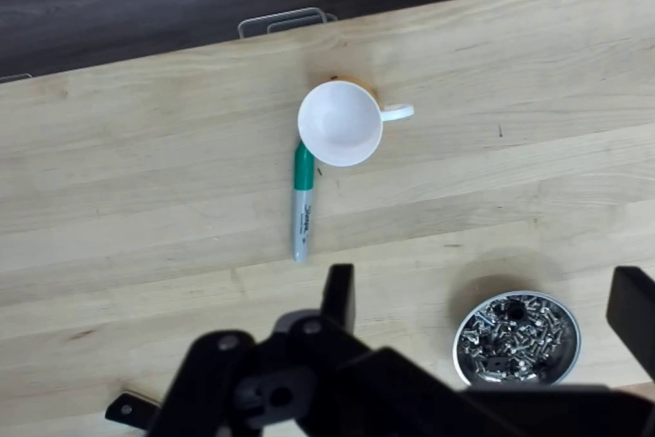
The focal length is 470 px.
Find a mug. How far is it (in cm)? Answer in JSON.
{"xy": [342, 117], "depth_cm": 46.5}
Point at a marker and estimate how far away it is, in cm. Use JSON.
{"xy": [301, 218], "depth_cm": 50.6}
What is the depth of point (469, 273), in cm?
55.6
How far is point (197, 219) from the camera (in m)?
0.524
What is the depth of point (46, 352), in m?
0.583
